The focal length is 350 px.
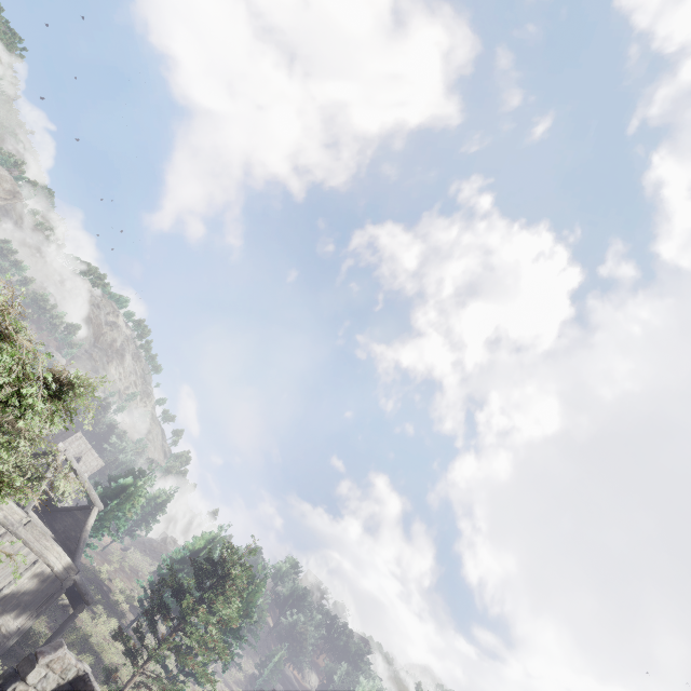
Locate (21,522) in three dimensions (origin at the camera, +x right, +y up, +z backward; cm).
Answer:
(-1649, -897, -1756)

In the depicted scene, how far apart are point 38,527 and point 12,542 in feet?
58.7

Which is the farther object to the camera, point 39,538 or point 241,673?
point 241,673

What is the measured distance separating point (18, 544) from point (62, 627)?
5942 millimetres

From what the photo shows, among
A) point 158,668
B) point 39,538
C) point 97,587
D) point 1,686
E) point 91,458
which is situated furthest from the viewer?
point 91,458

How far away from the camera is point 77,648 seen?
23625 mm

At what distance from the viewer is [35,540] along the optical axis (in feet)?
58.9

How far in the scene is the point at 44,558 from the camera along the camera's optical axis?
1828cm

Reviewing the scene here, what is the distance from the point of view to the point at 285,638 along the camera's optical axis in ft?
242

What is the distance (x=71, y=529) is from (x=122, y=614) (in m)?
21.6

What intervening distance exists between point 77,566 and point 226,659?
1002cm

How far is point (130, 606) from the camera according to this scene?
4116 centimetres

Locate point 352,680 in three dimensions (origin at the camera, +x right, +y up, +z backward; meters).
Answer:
(1.36, -65.13, -67.12)

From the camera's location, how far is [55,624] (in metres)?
24.1

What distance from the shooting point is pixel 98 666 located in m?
23.9

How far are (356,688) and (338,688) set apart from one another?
16.6 m

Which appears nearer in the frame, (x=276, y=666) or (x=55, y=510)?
(x=55, y=510)

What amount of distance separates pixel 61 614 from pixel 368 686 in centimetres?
5425

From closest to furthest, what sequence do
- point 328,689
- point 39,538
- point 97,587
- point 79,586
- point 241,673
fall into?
point 39,538 < point 79,586 < point 97,587 < point 241,673 < point 328,689

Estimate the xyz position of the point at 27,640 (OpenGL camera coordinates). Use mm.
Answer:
(-18449, -17134, -20047)

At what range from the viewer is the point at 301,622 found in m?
77.8

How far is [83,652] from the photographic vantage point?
24156mm

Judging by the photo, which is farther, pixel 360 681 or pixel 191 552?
pixel 360 681
